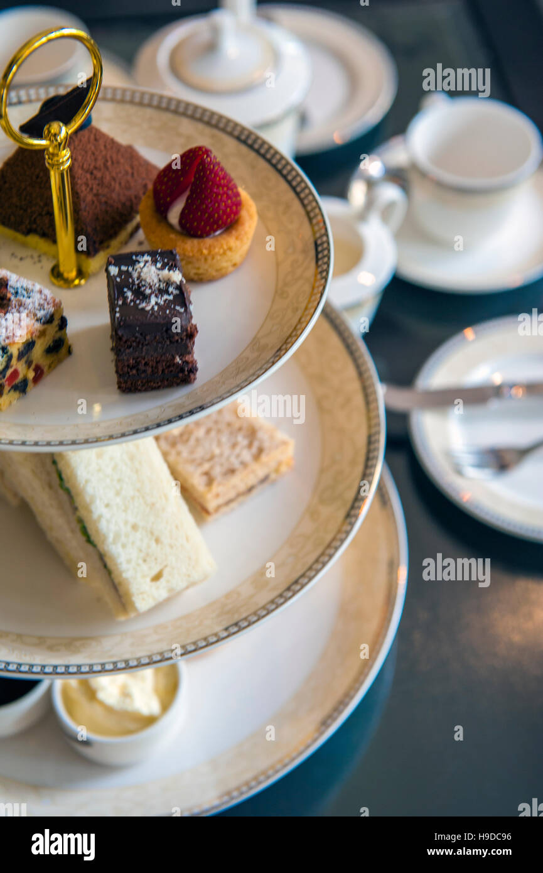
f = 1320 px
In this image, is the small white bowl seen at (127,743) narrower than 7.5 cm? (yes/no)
yes

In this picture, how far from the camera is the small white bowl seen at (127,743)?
59.2 cm

